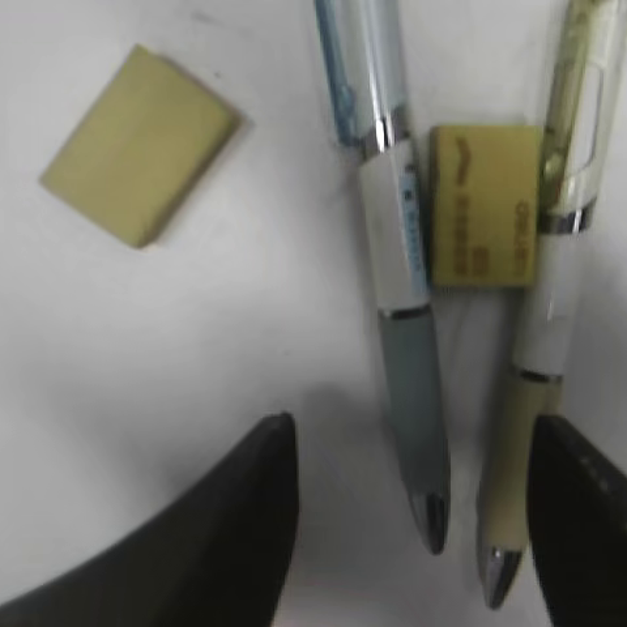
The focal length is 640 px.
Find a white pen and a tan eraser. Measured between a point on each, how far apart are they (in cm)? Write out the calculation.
White pen: pixel (551, 315), depth ≈ 14.4 cm
Tan eraser: pixel (483, 201), depth ≈ 13.6 cm
Gap in the image plane ≈ 2.9 cm
Depth gap = 14.4 - 13.6 = 0.8 cm
Straight-line distance = sqrt(gap in the image plane^2 + depth gap^2) = sqrt(2.9^2 + 0.8^2) = 3.0 cm
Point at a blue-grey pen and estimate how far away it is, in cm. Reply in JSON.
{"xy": [399, 289], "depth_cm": 13.7}
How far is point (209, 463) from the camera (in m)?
0.146
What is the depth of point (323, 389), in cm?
14.6
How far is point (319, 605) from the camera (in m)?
0.154
